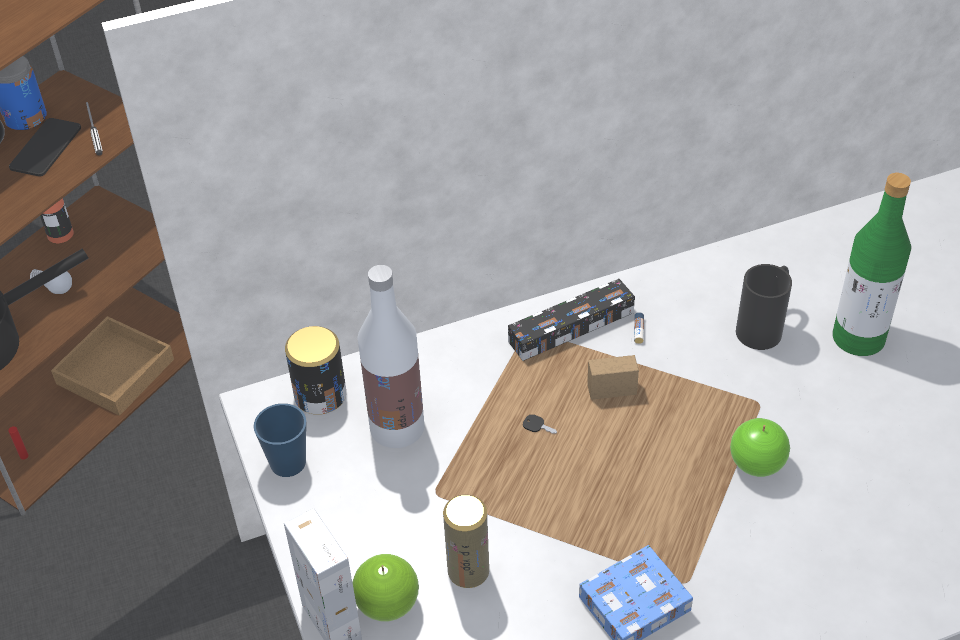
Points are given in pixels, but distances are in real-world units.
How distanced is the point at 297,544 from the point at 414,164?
777 millimetres

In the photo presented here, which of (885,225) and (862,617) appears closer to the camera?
(862,617)

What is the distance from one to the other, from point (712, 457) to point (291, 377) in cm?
58.3

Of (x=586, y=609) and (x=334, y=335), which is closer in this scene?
(x=586, y=609)

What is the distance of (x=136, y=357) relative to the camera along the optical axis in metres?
3.006

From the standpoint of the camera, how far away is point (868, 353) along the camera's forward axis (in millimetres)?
2003

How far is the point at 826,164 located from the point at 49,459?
1.628 metres

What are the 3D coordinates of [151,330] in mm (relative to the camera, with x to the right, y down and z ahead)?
(-718, 23, 3063)

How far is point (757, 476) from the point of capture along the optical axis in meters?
1.847

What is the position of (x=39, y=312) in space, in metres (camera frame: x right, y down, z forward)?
(-0.847, -0.014, 2.693)

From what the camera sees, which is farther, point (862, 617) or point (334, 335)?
point (334, 335)

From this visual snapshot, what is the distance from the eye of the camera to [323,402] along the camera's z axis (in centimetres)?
193.8

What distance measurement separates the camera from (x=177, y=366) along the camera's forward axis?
2.989 m

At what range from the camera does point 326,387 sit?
191.8 centimetres

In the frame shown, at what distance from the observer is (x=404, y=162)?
217.4 cm

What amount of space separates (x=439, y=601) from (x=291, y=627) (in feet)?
2.897

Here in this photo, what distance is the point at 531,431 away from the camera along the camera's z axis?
192.9 centimetres
